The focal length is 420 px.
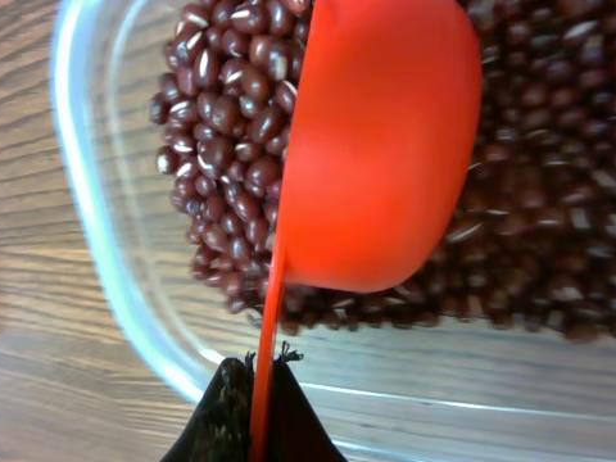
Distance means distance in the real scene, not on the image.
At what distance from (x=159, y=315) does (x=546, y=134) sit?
17.0 centimetres

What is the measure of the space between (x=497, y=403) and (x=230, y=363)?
0.121m

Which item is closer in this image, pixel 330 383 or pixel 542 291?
pixel 542 291

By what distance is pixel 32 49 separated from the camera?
16.7 centimetres

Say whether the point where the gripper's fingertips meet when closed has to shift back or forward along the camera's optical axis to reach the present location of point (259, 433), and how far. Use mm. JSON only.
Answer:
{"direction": "back", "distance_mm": 27}

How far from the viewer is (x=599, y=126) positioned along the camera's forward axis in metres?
0.103

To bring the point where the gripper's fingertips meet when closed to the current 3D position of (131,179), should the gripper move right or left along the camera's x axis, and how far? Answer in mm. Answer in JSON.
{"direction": "left", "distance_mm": 67}

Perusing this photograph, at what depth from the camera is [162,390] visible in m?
0.214

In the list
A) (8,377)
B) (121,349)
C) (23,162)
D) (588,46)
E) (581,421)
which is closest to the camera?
(588,46)

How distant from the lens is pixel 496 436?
0.168 metres

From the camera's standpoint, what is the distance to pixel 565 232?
0.106 m

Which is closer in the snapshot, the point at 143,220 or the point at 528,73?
the point at 528,73

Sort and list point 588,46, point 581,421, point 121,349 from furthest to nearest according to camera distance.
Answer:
point 121,349 → point 581,421 → point 588,46

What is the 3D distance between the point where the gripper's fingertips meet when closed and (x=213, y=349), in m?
0.108

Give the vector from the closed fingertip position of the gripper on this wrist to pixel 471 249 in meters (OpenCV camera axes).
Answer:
(0.052, -0.030, 0.018)

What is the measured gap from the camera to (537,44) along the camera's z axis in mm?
106

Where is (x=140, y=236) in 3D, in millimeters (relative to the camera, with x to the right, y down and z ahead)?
(-77, 3, 184)

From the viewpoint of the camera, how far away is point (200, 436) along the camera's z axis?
0.059 metres

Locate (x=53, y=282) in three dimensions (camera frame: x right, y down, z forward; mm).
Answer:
(-137, 28, 211)

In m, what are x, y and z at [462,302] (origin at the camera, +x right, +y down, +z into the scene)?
(0.040, 0.019, 0.113)

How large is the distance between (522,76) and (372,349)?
0.109 m

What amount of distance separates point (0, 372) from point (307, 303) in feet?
0.832

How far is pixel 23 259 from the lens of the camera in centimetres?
21.1

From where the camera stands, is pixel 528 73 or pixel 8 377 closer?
pixel 528 73

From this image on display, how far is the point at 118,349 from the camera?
21.3 cm

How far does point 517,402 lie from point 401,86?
0.132 m

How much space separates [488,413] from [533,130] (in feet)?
0.365
